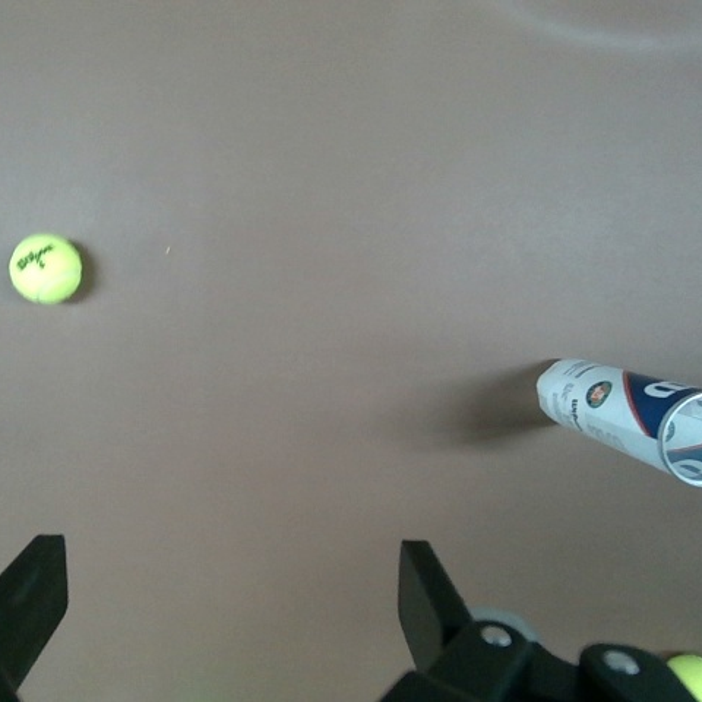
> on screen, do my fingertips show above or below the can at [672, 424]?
In the shot, the fingertips are below the can at [672, 424].
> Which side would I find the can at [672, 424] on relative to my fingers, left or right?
I'm going with right.
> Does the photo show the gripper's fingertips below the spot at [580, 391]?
Yes.
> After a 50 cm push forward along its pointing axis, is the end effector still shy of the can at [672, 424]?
no
